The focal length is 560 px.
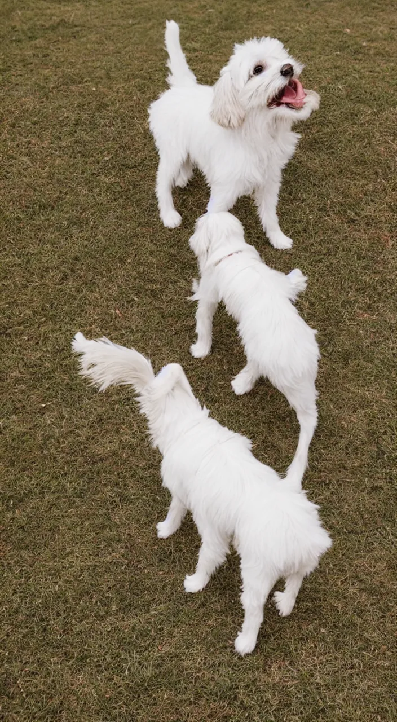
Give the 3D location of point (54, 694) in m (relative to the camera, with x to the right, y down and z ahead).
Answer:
(-0.74, 1.70, 2.87)

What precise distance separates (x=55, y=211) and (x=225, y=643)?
3.50m

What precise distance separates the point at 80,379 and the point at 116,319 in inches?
22.3

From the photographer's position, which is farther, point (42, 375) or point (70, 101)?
point (70, 101)

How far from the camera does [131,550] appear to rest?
326 centimetres

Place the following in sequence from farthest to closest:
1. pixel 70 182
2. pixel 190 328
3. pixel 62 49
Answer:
pixel 62 49 > pixel 70 182 > pixel 190 328

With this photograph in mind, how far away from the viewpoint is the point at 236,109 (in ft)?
11.4

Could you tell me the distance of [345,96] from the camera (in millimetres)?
5258

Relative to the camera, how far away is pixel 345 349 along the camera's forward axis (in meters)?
3.93

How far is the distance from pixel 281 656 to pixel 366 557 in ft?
2.36

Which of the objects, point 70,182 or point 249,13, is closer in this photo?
point 70,182

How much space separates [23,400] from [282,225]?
7.92ft

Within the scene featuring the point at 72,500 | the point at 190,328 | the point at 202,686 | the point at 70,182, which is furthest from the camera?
the point at 70,182

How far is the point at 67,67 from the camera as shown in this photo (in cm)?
565

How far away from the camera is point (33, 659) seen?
9.69 ft

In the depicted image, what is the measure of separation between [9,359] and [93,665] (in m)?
2.06

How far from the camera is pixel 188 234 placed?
4512mm

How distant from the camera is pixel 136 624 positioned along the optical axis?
3045 millimetres

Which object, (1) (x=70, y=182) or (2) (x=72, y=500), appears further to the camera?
(1) (x=70, y=182)

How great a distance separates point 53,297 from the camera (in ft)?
13.9

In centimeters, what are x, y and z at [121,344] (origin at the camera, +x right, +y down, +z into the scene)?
(-55, -11, 400)

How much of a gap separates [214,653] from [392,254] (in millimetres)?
3111

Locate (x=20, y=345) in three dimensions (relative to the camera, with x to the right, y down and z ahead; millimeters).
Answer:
(-1275, -111, 4031)
